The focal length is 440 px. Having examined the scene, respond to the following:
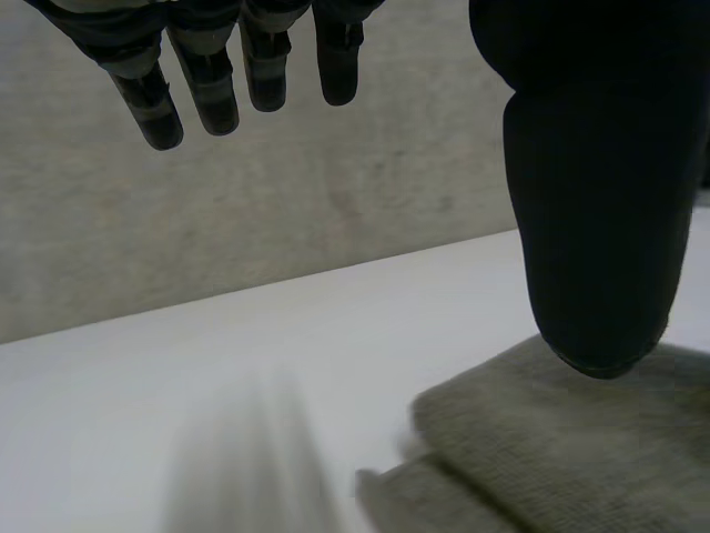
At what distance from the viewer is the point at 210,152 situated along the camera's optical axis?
2.032ft

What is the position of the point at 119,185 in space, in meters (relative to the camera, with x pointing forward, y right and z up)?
(0.595, -0.325, 0.116)

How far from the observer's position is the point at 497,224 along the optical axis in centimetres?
79.0

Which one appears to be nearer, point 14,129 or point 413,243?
point 14,129

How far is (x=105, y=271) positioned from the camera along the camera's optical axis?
2.020 feet

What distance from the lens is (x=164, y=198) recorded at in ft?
2.02

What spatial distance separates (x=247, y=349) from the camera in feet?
1.64

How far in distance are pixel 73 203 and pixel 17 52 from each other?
0.19m

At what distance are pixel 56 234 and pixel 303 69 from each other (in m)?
0.41

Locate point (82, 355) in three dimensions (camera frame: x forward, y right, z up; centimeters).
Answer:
(53.4, -33.8, -10.6)

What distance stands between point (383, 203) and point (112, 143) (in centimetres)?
40.0

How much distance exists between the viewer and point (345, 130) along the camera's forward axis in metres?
0.67

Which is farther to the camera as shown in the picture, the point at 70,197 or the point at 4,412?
the point at 70,197

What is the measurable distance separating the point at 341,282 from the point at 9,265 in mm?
450

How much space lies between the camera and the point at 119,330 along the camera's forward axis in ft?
1.94

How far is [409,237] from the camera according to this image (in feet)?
2.44

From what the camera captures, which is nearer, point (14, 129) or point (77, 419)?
point (77, 419)

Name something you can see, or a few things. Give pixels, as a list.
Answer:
- towel (555, 445)
